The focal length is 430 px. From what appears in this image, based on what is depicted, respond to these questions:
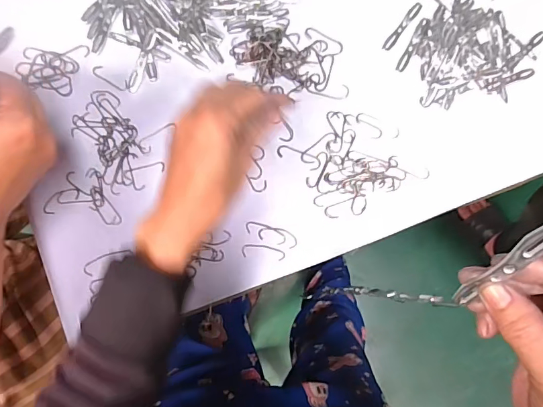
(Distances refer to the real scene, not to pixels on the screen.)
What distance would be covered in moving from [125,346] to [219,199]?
0.12 metres

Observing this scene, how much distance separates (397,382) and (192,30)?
38.09 inches

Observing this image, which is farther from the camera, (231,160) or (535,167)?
(535,167)

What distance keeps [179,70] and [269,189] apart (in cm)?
15.9

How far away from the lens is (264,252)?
0.41m

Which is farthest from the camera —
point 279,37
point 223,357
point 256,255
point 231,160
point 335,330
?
point 335,330

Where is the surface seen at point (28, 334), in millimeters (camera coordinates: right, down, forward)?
(-259, 140, 436)

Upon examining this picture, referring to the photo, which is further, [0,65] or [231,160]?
[0,65]

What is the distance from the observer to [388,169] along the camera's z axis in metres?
0.44

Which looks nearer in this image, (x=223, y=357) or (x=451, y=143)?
(x=451, y=143)

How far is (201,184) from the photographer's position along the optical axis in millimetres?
288

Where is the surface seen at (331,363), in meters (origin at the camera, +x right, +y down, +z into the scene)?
(0.091, 0.242, 0.636)

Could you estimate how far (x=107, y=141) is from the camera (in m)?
0.43

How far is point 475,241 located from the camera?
1197mm

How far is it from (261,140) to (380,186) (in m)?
0.13

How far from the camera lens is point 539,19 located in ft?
1.58

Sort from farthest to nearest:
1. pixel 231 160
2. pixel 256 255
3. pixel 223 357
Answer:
pixel 223 357 → pixel 256 255 → pixel 231 160

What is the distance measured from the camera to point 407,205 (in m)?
0.43

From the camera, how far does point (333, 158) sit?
17.25 inches

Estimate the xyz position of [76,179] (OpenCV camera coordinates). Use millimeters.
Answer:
(-196, -24, 420)

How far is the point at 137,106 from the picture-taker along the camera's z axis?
1.445 feet

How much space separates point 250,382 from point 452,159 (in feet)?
1.14

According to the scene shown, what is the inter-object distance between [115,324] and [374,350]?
0.98 m
